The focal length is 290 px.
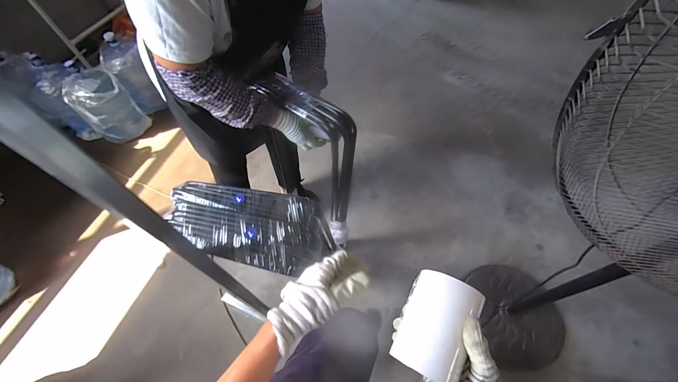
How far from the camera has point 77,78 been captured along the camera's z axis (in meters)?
1.494

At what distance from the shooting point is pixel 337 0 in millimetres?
2280

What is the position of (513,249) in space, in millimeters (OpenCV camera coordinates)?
(854, 285, 1418)

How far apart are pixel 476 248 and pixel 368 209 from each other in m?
0.556

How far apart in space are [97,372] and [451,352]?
150.5 centimetres

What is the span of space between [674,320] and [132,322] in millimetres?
2207

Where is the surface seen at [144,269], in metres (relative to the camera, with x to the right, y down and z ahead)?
(-1.165, 0.472, 1.732)

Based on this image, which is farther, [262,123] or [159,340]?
[159,340]

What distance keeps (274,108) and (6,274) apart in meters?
1.599

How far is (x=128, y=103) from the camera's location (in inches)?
67.99

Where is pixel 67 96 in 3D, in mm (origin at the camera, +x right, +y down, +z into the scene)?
(-1394, -483, 1486)

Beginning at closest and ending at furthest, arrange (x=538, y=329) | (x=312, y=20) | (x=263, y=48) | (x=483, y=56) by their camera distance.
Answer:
(x=263, y=48) → (x=312, y=20) → (x=538, y=329) → (x=483, y=56)

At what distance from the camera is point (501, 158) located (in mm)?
1658

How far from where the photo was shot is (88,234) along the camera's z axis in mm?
1500

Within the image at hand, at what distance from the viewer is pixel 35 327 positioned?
4.304ft

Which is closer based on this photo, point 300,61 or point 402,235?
point 300,61

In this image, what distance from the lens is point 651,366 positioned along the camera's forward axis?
1172 mm

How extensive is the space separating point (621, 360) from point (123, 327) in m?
2.123

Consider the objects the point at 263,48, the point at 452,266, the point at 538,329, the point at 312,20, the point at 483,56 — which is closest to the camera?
the point at 263,48

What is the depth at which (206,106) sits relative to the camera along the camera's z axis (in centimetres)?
67.2

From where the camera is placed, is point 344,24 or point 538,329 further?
point 344,24

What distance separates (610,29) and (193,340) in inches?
60.18

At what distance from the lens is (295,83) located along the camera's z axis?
823 mm
